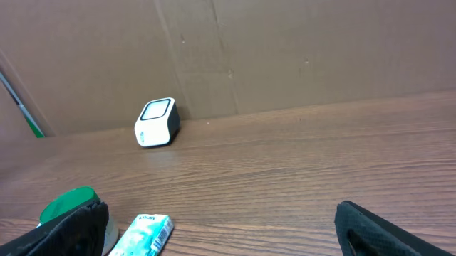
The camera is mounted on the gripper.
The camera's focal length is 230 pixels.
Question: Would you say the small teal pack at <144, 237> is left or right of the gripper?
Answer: To grasp the small teal pack at <144, 237>, the jaws have to slide left.

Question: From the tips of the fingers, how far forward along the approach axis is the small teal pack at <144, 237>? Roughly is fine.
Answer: Projected onto the approach axis, the distance from the fingertips to the small teal pack at <144, 237> comes to 0.14 m.

